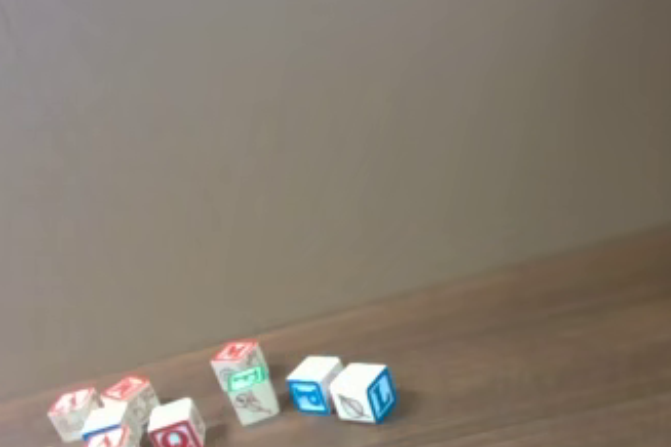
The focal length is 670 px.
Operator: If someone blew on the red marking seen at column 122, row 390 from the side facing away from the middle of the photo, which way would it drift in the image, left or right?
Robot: right
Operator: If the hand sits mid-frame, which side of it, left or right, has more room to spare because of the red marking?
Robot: right
